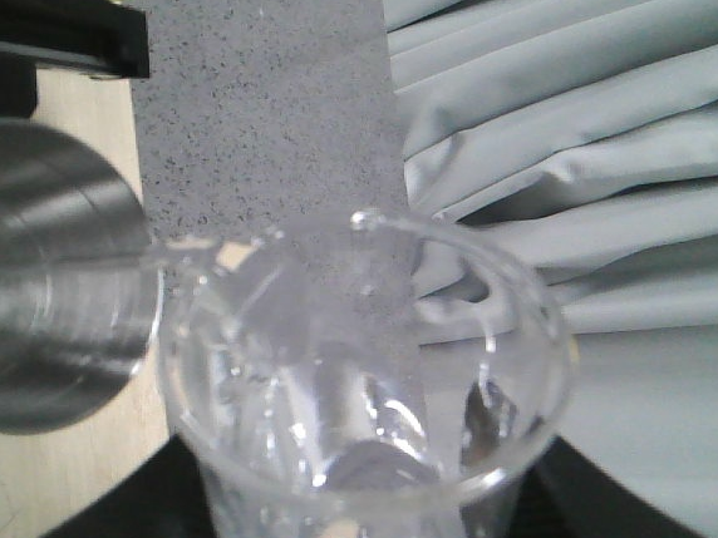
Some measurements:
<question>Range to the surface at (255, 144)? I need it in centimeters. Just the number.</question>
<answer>36.5</answer>
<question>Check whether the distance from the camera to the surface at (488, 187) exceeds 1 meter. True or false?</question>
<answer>false</answer>
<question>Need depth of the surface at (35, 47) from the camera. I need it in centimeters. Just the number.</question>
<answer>15.3</answer>
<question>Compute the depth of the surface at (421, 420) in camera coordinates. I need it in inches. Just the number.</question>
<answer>4.0</answer>
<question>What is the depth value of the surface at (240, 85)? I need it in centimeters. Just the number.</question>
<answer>36.0</answer>
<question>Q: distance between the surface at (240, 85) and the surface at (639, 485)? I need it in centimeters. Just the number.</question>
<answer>41.1</answer>
